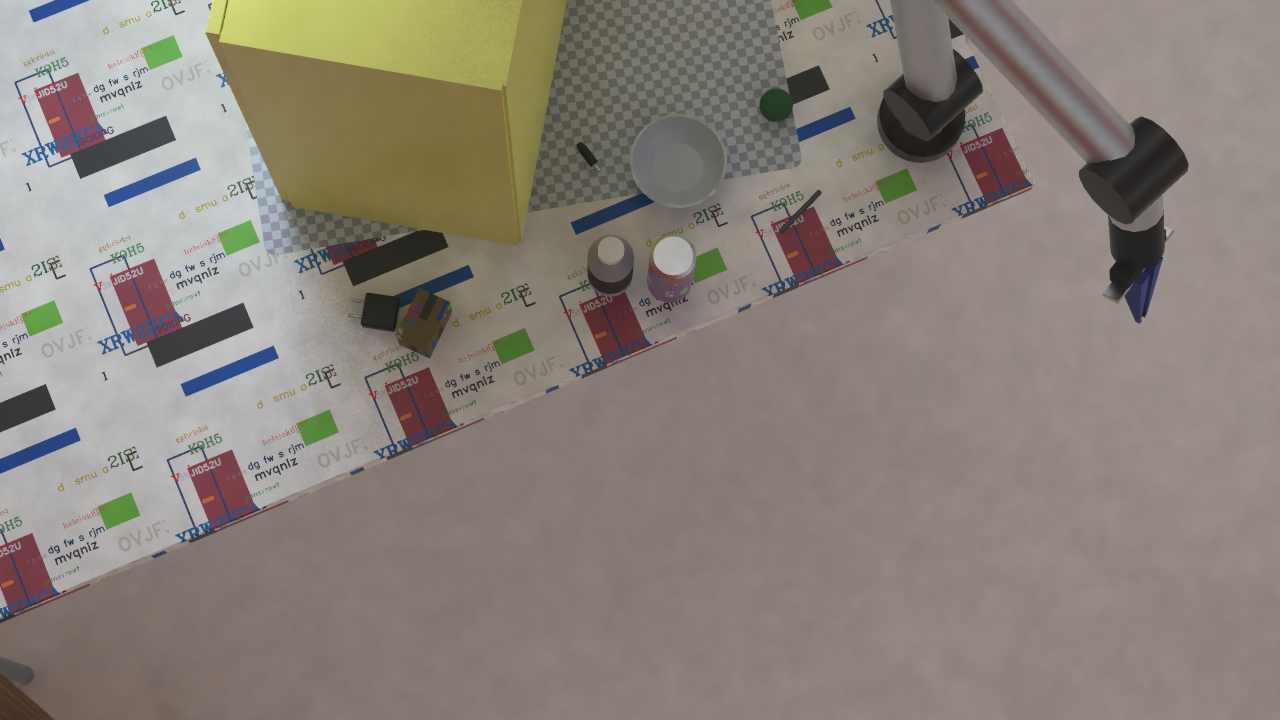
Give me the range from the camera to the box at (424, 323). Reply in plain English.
The estimated depth of the box at (424, 323) from the camera is 3.02 metres.
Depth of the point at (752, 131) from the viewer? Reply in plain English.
The point at (752, 131) lies at roughly 3.13 metres from the camera.
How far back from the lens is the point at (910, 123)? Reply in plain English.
The estimated depth of the point at (910, 123) from the camera is 3.02 metres.
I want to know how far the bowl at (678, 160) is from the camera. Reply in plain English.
The scene depth at the bowl at (678, 160) is 3.12 metres.
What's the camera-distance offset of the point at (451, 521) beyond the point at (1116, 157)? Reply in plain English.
The depth of the point at (451, 521) exceeds that of the point at (1116, 157) by 1.09 metres.
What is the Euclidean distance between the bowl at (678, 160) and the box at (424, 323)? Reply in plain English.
Measured point to point, the bowl at (678, 160) and the box at (424, 323) are 0.37 metres apart.
